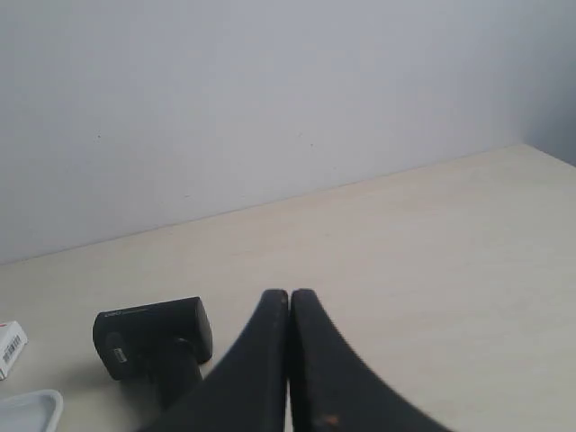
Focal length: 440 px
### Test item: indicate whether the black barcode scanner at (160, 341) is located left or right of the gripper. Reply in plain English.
Should be left.

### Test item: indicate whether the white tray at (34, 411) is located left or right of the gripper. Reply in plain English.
Should be left.

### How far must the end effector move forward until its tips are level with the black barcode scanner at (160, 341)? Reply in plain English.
Roughly 222 millimeters ahead of the tips.

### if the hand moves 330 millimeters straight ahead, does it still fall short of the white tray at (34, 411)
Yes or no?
no

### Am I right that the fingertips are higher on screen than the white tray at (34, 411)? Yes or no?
Yes.

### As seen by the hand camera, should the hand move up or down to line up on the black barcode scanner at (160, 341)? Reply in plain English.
Needs to go down.

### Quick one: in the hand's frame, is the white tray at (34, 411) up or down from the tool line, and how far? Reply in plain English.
It's 248 millimeters down.

